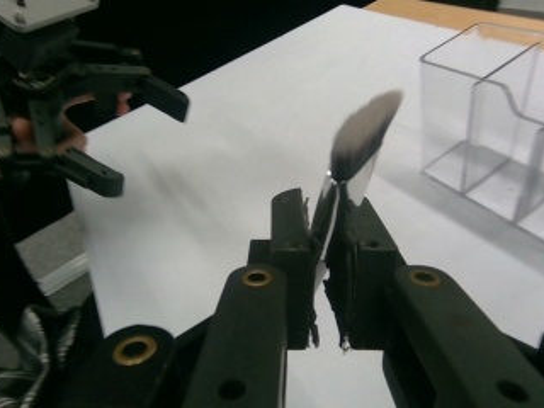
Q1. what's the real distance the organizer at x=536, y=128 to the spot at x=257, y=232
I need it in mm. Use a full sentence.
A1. A straight line from the organizer at x=536, y=128 to the spot at x=257, y=232 would be 205 millimeters long.

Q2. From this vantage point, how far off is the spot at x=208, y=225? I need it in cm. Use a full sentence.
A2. The spot at x=208, y=225 lies at roughly 33.4 centimeters from the camera.

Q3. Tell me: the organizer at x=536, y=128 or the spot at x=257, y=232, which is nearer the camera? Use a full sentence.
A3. Between the organizer at x=536, y=128 and the spot at x=257, y=232, the one closer to the camera is the organizer at x=536, y=128.

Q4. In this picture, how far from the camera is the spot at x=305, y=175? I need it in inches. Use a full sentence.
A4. The estimated depth of the spot at x=305, y=175 from the camera is 13.6 inches.

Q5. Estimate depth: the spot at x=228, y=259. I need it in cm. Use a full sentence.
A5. Seen from the camera, the spot at x=228, y=259 lies at a depth of 30.0 centimeters.

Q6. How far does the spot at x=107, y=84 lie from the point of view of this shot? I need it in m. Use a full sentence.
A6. The distance from the camera to the spot at x=107, y=84 is 0.285 meters.

